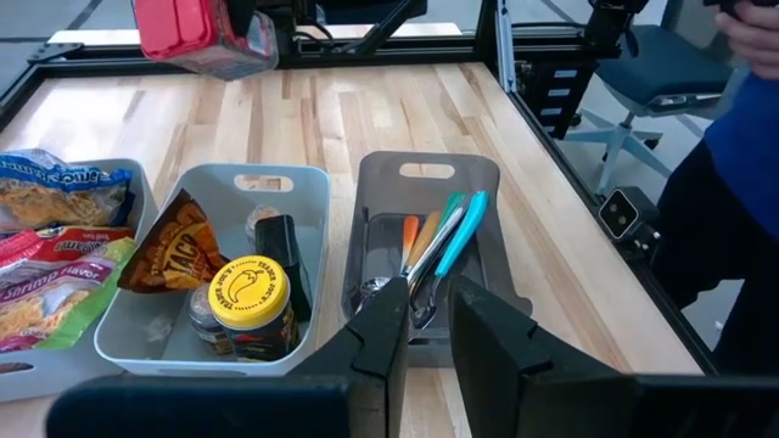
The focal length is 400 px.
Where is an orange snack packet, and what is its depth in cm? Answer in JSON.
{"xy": [177, 260], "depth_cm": 29.3}
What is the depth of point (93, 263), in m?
0.29
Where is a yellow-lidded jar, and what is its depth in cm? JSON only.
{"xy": [250, 285], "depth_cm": 24.7}
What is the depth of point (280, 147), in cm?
51.7
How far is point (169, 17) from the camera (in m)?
0.20
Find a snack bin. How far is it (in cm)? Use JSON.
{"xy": [63, 366], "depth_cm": 27.1}
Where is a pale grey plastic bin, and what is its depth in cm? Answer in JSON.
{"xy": [147, 340], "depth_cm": 29.3}
